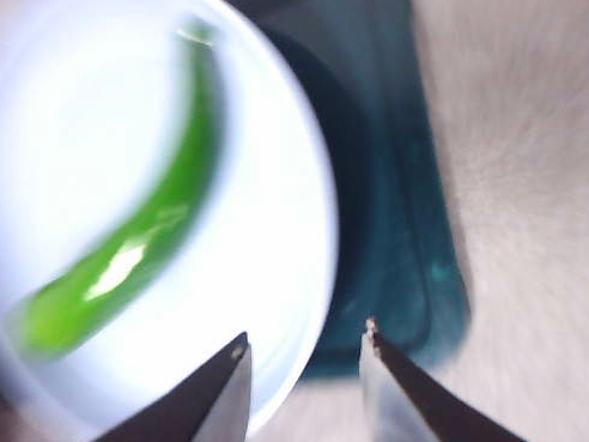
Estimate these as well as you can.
[request] Does the surface at (126, 415) lie farther from the camera than the surface at (461, 223)?
[reply] Yes
[request] Between the surface at (485, 427) and the surface at (527, 72), what's closest to the camera? Tell me briefly.
[reply] the surface at (485, 427)
[request] Report the depth value at the surface at (269, 243). Tell me briefly.
[reply] Approximately 21.9 centimeters.
[request] What's the distance from my viewpoint to the surface at (210, 114)? Tell me briefly.
[reply] About 21.3 centimeters from the camera.
[request] Under 3.5 centimeters from the camera, the surface at (168, 422)?
[reply] No
